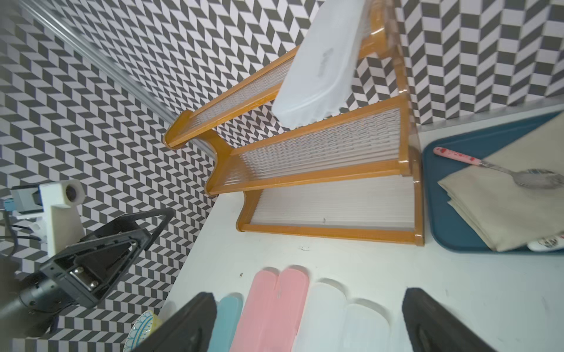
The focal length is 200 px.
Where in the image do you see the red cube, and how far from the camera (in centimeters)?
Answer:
not in frame
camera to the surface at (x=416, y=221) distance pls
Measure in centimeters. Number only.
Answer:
32.1
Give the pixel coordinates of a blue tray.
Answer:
(x=433, y=188)
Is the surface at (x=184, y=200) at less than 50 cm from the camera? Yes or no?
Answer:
no
